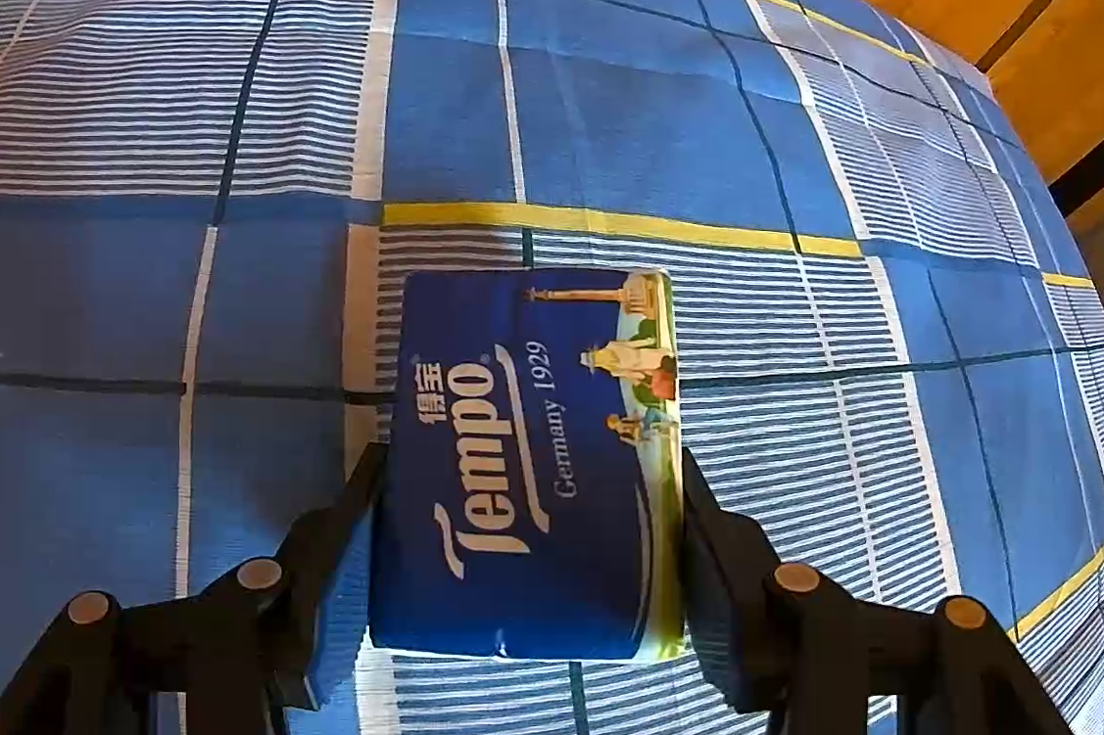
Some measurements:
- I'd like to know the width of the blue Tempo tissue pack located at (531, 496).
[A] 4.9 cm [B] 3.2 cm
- A
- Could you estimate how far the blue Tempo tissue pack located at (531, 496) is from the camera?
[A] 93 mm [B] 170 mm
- A
